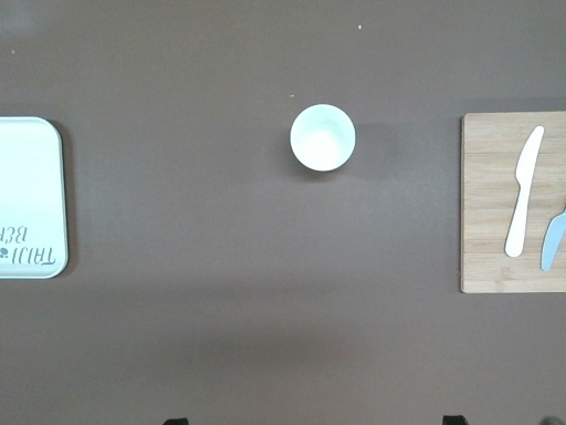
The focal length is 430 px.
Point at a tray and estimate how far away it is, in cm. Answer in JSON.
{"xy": [27, 249], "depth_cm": 60.0}
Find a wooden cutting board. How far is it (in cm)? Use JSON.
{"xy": [485, 199], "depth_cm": 56.9}
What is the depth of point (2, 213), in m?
0.597
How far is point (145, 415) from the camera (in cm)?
62.0
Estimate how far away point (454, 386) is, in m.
0.605
